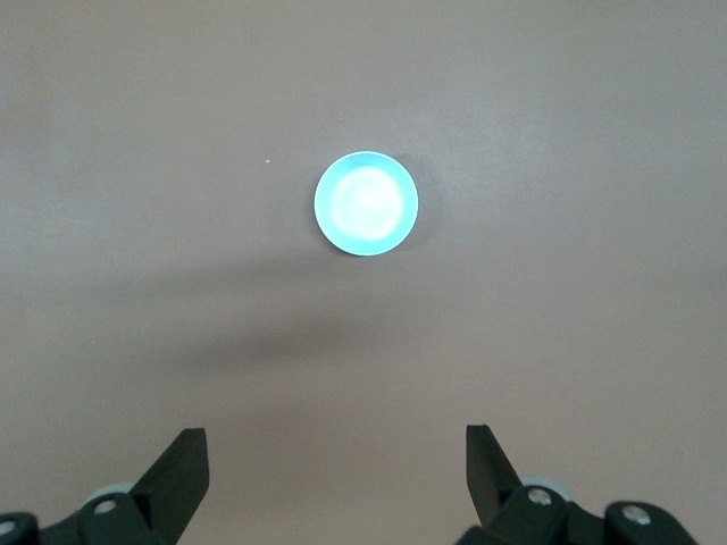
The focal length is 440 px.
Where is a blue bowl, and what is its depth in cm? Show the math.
Position in the image: (367, 203)
Edge pixels: (366, 151), (366, 256)
Apparent size = 256 - 151 = 105 px
Real size ~ 12.5 cm
Distance from the camera = focal length * real size / apparent size = 440 * 12.5 / 105 = 52.4 cm
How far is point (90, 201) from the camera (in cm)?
55.7
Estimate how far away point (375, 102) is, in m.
0.536
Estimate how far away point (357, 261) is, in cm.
56.4
